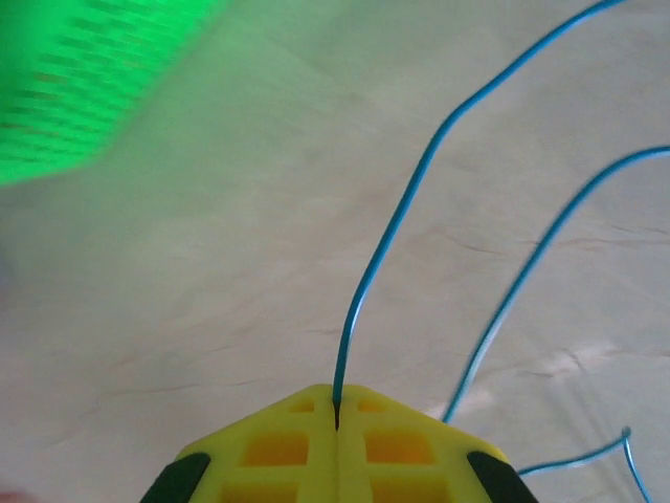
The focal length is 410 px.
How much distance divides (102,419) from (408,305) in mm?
194

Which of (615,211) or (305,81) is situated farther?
(305,81)

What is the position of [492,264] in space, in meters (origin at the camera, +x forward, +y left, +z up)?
(0.170, -0.067, -0.005)

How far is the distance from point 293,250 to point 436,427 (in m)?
0.13

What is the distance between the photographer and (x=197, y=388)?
21.8 centimetres

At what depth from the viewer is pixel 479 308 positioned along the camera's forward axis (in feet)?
0.57

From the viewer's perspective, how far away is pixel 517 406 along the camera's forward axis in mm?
176

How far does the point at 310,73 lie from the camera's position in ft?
0.58

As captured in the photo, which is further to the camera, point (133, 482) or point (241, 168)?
point (133, 482)

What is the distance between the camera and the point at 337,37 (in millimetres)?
170

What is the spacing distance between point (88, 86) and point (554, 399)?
0.706ft

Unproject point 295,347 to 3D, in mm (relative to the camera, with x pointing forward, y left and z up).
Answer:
(199, 17, -46)

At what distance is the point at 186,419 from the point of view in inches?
8.81

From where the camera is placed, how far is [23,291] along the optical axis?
0.24 m

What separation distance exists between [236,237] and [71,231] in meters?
0.10

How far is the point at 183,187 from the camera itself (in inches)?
7.90

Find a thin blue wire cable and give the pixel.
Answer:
(419, 169)

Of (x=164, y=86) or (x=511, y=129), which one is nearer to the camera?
(x=511, y=129)
